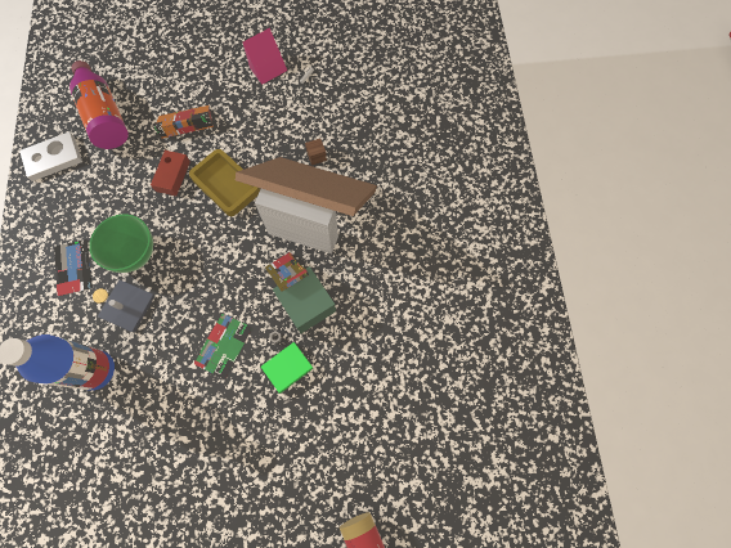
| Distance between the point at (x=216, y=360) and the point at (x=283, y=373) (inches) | 4.2 in |
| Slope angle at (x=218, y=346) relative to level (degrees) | 0° |
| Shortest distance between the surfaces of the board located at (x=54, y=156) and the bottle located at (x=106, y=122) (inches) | 1.3 in |
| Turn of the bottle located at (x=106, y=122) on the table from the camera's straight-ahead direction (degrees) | 31° |
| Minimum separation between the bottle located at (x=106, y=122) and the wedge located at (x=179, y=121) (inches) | 1.8 in |
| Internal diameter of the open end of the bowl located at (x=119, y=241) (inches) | 3.4 in |
